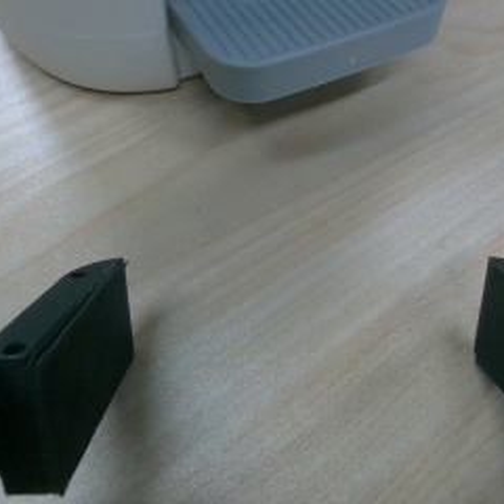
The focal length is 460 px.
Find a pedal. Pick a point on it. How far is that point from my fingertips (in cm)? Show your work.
Where the fingertips would meet: pixel (307, 282), depth ≈ 11.4 cm
Pedal: pixel (301, 40), depth ≈ 11.0 cm
Ahead = object depth - fingertip depth = 11.0 - 11.4 = -0.4 cm
Right of the fingertips ≈ -0.2 cm
Down from the fingertips ≈ -5.9 cm
Distance = √(ahead² + right² + down²) = √((-0.4)² + (-0.2)² + (-5.9)²) = 5.9 cm
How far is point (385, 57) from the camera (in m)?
0.120
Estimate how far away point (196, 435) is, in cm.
9.7
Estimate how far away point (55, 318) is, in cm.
6.7
